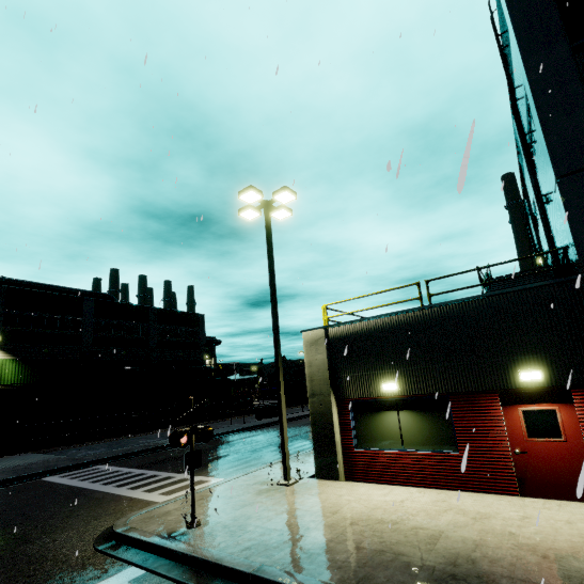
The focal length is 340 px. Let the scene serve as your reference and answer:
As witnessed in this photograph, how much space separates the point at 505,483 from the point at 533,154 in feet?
47.8

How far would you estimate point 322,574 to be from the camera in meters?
5.30

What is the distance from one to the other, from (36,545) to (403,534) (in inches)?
351

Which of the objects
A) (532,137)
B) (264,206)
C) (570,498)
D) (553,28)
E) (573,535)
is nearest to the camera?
(573,535)

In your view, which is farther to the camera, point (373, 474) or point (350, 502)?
point (373, 474)

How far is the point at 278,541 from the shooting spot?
21.8 ft

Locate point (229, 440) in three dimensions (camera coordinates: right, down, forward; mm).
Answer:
(-4387, 10536, 23588)

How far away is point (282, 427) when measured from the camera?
1105 cm

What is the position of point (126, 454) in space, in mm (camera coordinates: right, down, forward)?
(-9880, 9821, 20228)

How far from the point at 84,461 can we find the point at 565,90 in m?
25.2

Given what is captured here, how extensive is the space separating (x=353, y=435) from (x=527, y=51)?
39.1ft

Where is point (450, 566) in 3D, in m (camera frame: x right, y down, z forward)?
(2.53, 4.41, 5.17)

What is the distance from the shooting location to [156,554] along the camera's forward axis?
7008mm

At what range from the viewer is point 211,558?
6159 millimetres

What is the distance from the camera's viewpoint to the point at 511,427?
27.1 feet

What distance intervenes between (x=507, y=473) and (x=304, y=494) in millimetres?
5279

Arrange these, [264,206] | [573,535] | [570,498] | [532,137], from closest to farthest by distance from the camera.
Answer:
[573,535] → [570,498] → [264,206] → [532,137]

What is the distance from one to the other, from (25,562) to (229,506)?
4.54 metres

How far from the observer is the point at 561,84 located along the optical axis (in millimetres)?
8754

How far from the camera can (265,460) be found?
1572 cm

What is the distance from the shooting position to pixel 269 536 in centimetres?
692

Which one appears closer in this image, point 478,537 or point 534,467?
point 478,537

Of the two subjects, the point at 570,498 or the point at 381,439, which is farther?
the point at 381,439
